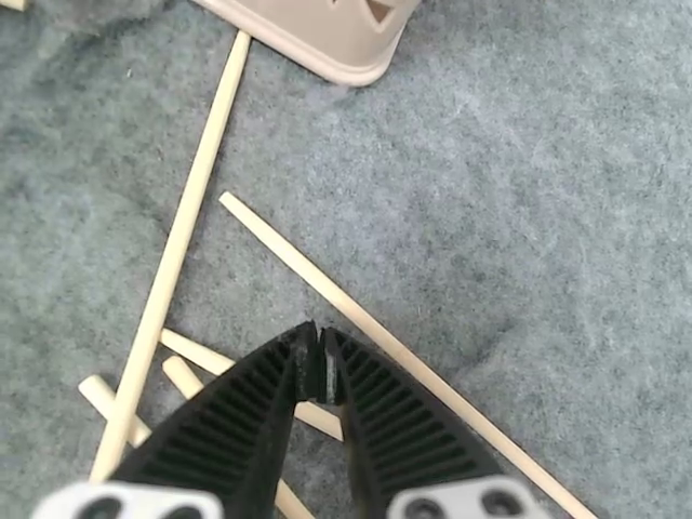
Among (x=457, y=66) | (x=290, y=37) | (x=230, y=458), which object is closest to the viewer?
(x=230, y=458)

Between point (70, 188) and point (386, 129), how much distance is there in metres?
0.106

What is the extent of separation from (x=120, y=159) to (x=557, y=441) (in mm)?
177

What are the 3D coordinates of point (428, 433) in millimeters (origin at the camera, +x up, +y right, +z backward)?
(-32, 13, -90)

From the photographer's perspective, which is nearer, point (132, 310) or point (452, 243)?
point (132, 310)

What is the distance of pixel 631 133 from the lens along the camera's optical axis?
0.225 meters

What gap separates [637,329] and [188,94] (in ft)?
0.640

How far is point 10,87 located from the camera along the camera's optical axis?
138 millimetres

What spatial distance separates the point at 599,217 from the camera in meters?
0.208

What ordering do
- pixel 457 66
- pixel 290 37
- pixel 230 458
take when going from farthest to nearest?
1. pixel 457 66
2. pixel 290 37
3. pixel 230 458

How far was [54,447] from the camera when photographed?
0.412ft

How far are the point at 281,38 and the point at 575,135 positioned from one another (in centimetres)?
13.2

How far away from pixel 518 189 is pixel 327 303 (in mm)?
94

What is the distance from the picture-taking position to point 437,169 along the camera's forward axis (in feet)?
0.611

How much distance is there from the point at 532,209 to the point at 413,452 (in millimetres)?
139

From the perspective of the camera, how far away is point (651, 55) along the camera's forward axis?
0.242m

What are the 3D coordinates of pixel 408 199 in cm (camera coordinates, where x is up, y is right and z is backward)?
(2.2, 1.9, -17.9)

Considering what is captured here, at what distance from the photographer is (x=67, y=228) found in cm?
13.6

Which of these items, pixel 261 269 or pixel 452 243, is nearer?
pixel 261 269

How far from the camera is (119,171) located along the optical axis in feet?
0.476

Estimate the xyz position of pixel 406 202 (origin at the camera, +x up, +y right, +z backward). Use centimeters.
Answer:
(2.1, 1.8, -17.9)

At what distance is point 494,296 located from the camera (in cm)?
18.4

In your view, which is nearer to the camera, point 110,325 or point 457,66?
point 110,325
